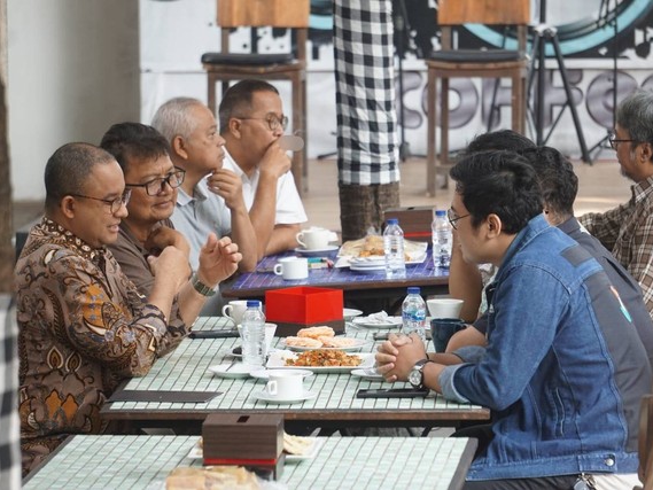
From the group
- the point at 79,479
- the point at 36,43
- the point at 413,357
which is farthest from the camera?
the point at 36,43

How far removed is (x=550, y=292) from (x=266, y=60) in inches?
480

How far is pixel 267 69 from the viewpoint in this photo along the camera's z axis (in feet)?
59.3

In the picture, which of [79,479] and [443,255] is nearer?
[79,479]

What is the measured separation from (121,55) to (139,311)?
41.8 ft

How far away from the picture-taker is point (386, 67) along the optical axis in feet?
41.9

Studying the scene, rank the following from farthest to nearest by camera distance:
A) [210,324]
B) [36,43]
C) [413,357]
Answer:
[36,43] → [210,324] → [413,357]

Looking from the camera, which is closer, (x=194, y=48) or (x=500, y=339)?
(x=500, y=339)

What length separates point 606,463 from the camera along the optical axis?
19.7ft

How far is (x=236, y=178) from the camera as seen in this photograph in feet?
32.7

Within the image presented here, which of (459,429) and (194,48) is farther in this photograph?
(194,48)

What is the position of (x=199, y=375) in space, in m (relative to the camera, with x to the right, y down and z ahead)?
(-0.36, 0.37, 6.69)

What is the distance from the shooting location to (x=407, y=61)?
73.6ft

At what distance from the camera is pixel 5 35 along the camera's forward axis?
7.81 meters

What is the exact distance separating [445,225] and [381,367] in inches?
156

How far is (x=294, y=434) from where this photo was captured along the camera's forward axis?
655 cm

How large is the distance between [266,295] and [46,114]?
393 inches

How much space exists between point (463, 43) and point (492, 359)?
1674 cm

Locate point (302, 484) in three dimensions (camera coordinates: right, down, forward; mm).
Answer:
(-52, 513, 5059)

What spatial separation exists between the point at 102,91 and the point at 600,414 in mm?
13227

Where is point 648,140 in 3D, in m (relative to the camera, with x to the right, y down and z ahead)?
(1.15, -0.37, 8.44)

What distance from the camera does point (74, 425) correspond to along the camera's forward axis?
650cm

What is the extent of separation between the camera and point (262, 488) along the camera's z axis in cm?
487
